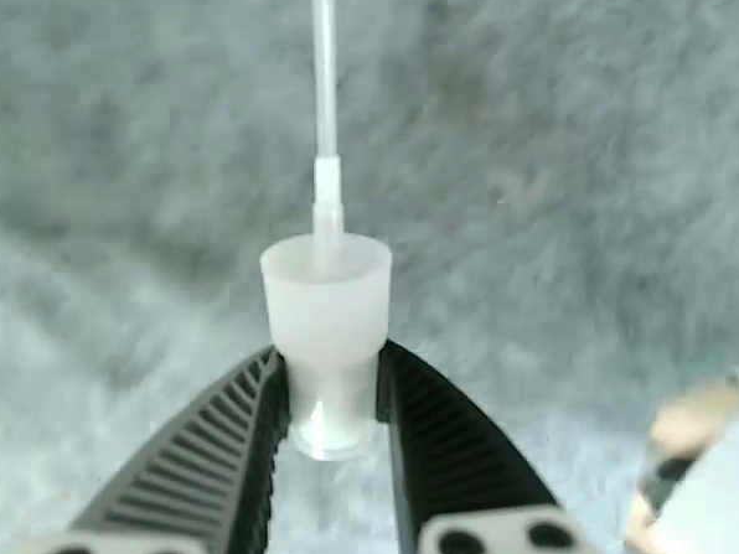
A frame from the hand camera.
Prompt: Range to the spot at <132, 548>?
Response: approx. 7.1 cm

Prompt: Need the closer of the spot at <420, 82> and the spot at <505, 317> to the camera.
Response: the spot at <420, 82>

Prompt: How far from the camera would you say the spot at <301, 496> is?
Response: approx. 18.9 cm

Prompt: Using depth, how far is the spot at <132, 548> from the spot at <225, 470>?
Response: approx. 1.9 cm

